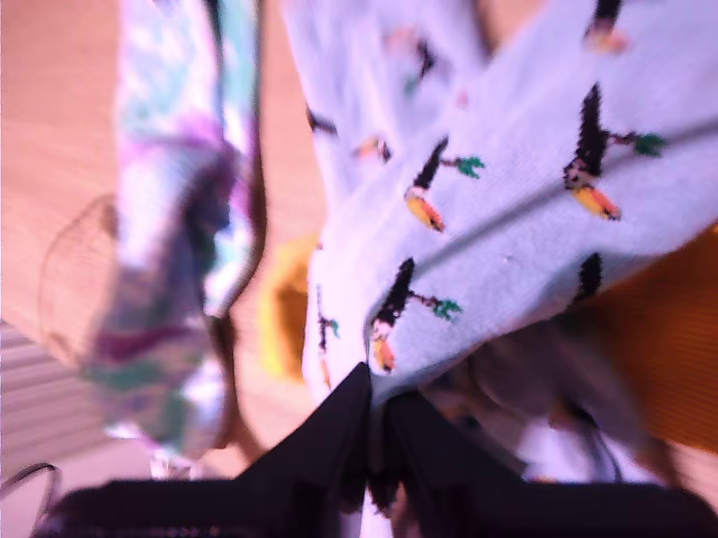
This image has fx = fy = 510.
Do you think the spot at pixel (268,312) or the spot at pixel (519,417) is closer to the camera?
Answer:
the spot at pixel (519,417)
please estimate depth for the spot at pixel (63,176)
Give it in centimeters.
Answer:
37.7 centimetres
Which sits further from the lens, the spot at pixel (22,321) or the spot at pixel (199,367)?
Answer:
the spot at pixel (22,321)
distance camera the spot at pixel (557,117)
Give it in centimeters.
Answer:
13.8 centimetres
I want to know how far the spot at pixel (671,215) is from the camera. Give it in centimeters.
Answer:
13.0 centimetres
